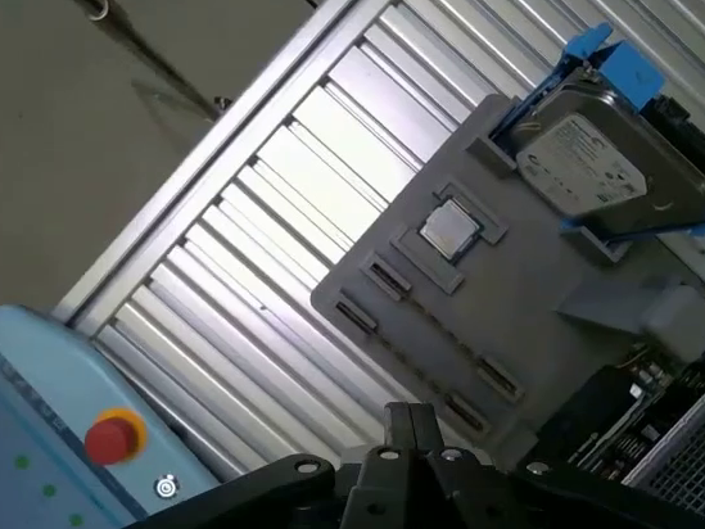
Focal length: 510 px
How far is the spot at <34, 9> from where the picture was taken?
a: 25.3 cm
b: 118.1 cm
c: 54.6 cm

b

What's the camera's distance to the spot at <211, 75>?
a: 116.8 cm
b: 482.9 cm
c: 57.4 cm
d: 237.5 cm

a

Out of the spot at <640, 399> and the spot at <145, 109>, which is closer in?
a: the spot at <145, 109>
b: the spot at <640, 399>

b

